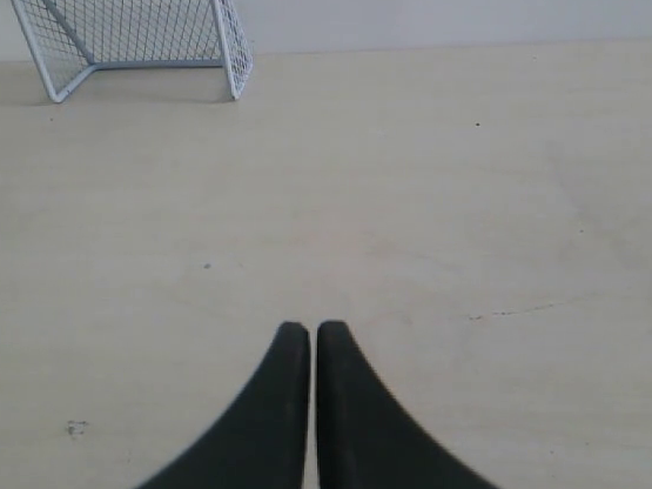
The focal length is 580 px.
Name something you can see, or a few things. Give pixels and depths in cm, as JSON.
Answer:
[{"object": "goal", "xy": [134, 26], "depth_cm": 64.0}]

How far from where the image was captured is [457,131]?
1.659 ft

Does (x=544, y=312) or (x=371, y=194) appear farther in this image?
(x=371, y=194)

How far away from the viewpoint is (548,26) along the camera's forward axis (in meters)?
0.62

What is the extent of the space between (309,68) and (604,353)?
436mm

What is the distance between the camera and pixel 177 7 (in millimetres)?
622

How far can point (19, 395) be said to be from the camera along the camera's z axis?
0.33 m

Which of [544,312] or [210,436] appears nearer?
[210,436]

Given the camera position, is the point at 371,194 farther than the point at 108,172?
No

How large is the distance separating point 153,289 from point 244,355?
0.09 m

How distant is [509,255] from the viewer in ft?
1.24

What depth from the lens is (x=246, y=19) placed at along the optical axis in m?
0.65

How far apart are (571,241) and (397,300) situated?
0.413ft

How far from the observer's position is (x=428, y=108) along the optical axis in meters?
0.54

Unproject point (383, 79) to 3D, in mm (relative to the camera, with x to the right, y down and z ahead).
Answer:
(60, -172, 596)

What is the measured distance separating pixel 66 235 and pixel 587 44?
1.819ft

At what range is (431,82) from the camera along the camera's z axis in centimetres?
58.2

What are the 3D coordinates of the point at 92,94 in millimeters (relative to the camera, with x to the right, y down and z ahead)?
(-255, -164, 625)
